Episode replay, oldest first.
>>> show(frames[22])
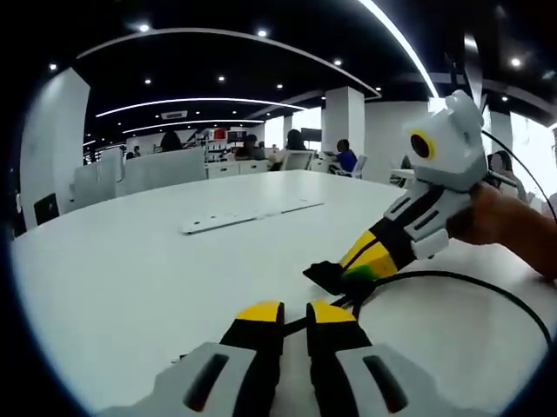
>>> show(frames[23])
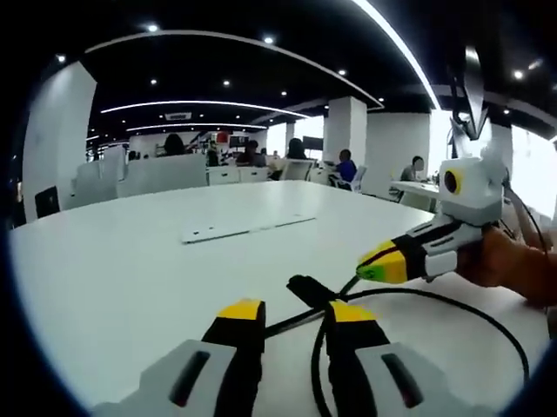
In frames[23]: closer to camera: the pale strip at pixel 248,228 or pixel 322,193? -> the pale strip at pixel 248,228
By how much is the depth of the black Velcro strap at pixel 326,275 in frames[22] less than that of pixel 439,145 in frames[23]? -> 301 centimeters
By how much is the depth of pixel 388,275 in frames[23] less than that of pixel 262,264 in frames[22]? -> 5 centimeters
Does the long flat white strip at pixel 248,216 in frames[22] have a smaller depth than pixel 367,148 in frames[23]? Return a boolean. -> true
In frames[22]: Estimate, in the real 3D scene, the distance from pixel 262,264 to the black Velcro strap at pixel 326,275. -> approximately 7 centimeters
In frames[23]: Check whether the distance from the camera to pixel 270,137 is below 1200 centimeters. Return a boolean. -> true
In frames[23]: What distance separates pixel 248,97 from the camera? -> approximately 445 centimeters
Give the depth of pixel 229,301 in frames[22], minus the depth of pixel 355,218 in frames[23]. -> -32 centimeters
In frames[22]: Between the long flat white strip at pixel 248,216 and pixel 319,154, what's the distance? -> approximately 366 centimeters
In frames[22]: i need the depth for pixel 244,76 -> approximately 335 centimeters
